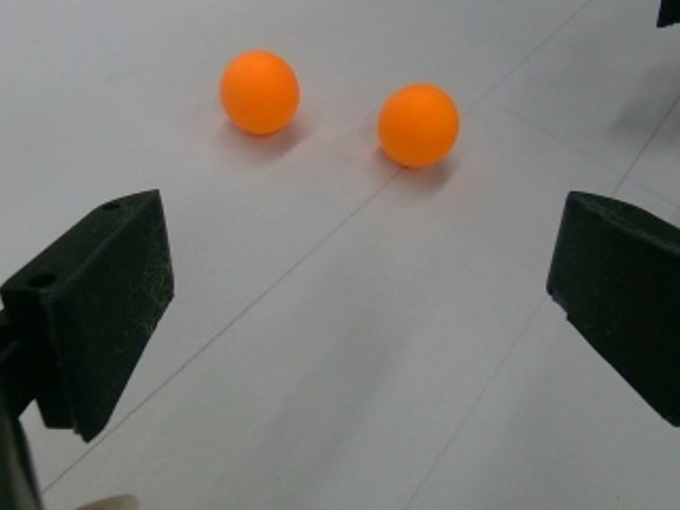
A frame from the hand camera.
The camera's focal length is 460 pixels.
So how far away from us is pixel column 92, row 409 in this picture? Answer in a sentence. Along the camera's viewing axis, pixel column 92, row 409 is 7.1 centimetres out.
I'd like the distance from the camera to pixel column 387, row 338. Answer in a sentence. Along the camera's viewing axis, pixel column 387, row 338 is 18.8 centimetres out.
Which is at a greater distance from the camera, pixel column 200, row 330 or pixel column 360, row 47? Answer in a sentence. Depth comparison of pixel column 200, row 330 and pixel column 360, row 47: the farther is pixel column 360, row 47.
